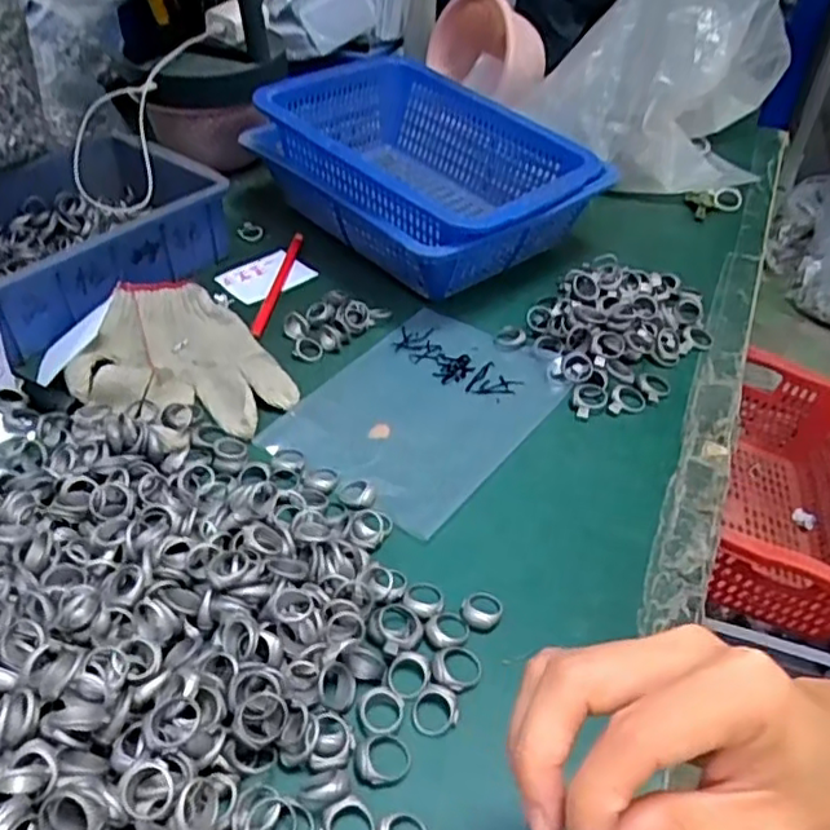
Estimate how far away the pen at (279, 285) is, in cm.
65.8
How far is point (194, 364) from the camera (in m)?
0.541
